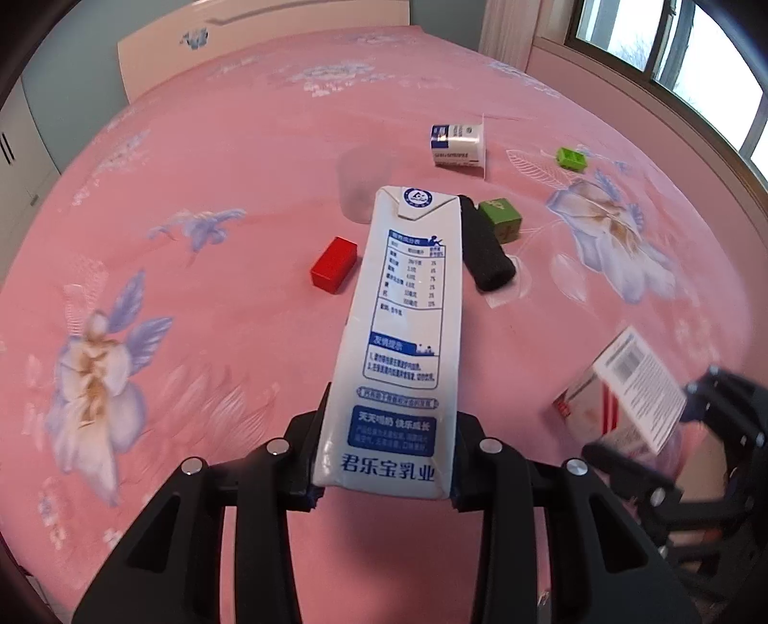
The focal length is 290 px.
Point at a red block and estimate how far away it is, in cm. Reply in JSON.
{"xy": [333, 264], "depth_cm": 21.5}
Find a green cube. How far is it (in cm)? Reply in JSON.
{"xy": [502, 219], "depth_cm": 22.7}
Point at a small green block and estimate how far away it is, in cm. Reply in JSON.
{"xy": [570, 159], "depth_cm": 30.2}
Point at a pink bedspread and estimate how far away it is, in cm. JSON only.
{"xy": [216, 143], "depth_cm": 35.1}
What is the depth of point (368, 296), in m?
0.09
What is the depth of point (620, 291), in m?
0.22
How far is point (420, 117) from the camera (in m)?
0.37
